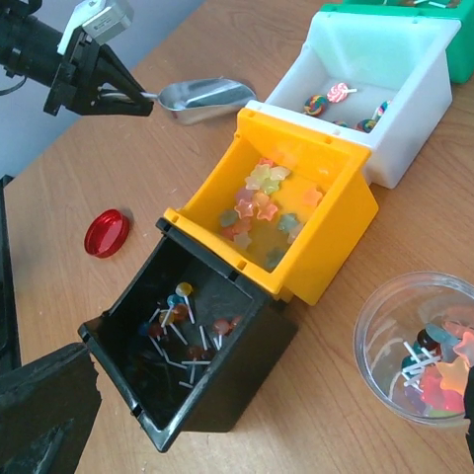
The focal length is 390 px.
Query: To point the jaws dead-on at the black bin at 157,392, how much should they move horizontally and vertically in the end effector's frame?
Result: 9.8 cm left / 16.6 cm down
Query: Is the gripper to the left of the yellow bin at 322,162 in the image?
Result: yes
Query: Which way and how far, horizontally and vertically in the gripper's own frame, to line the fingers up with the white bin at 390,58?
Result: 9.2 cm right / 6.6 cm up
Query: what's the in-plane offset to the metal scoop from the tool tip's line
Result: 11.4 cm left / 1.6 cm up
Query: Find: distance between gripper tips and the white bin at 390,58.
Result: around 32.9 cm
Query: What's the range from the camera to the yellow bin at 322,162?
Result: around 31.7 cm
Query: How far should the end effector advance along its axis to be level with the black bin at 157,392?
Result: around 14.3 cm
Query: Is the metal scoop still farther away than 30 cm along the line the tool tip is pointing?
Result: yes
